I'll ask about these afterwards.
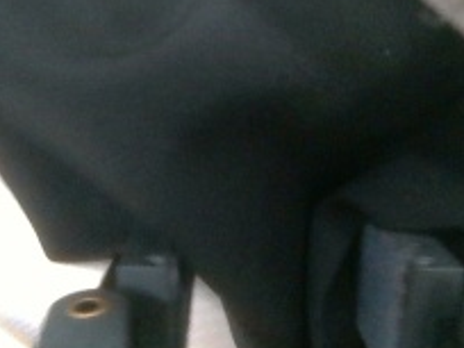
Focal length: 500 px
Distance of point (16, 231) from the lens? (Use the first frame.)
12.9 cm
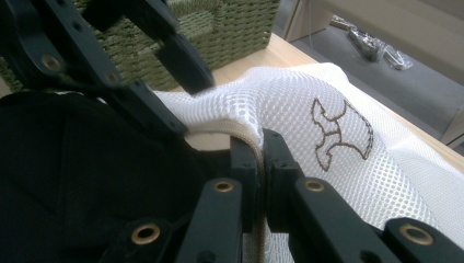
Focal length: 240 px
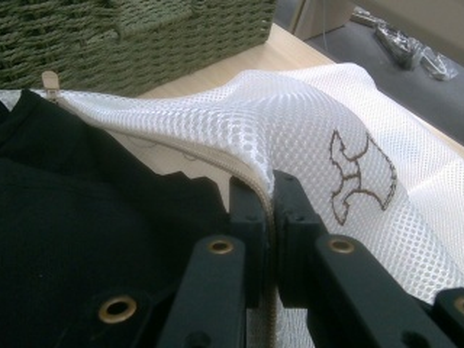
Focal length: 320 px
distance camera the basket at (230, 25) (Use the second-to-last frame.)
34.6 cm
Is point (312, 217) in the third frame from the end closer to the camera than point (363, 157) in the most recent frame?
yes
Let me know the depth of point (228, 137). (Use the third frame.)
11.4 cm
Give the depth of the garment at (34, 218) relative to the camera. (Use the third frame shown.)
14.2 cm
